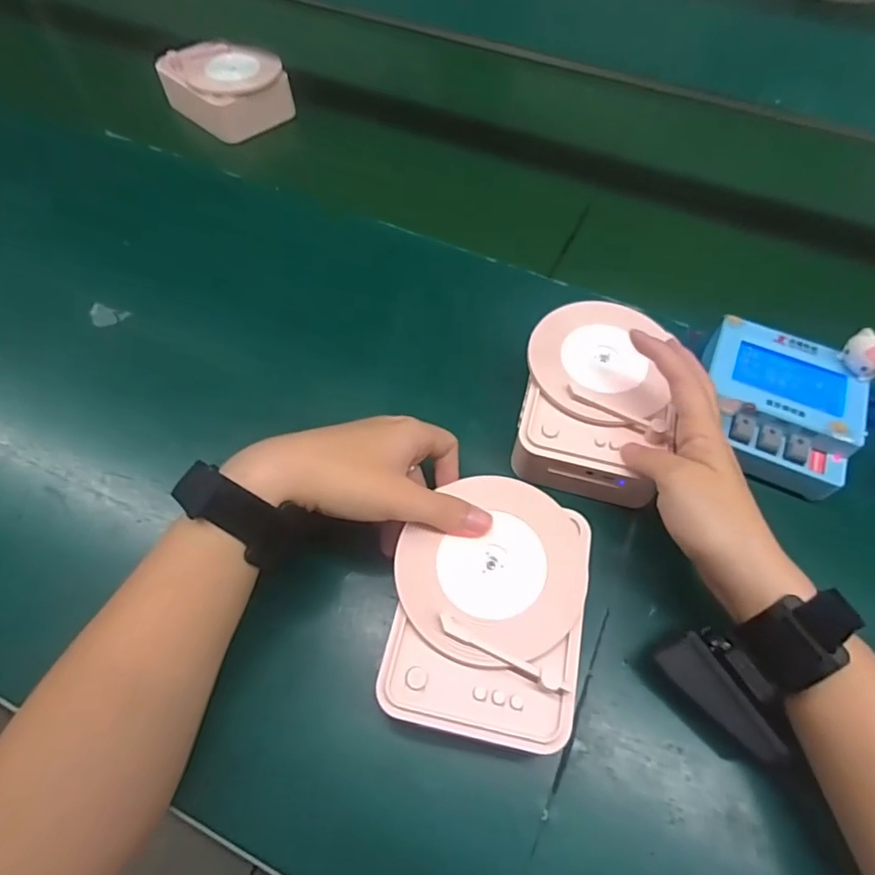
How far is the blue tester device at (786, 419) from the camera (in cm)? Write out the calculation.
Edge pixels: (702, 358), (868, 416)
Physical size: about 12.3 cm
Size in the image = sqrt((868 - 702)^2 + (416 - 358)^2) = 176 px
Focal length: about 530 px
Distance = focal length * physical size / size in the image = 530 * 12.3 / 176 = 37.0 cm
